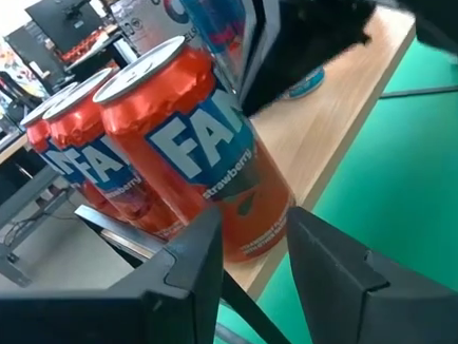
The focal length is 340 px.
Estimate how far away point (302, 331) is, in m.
0.304
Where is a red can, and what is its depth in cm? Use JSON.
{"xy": [183, 132], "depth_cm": 15.1}
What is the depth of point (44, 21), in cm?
280.5
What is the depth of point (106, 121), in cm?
15.9
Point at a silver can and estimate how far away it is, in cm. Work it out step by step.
Position in the image: (152, 18)
Edge pixels: (129, 39), (183, 8)
Size in pixels = √((183 − 129)² + (39 − 8)²) = 62 px
True size ≈ 5.4 cm
Distance = focal length × true size ÷ size in pixels = 340 × 5.4 ÷ 62 = 29.6 cm
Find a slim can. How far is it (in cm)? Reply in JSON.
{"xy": [37, 129], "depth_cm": 25.1}
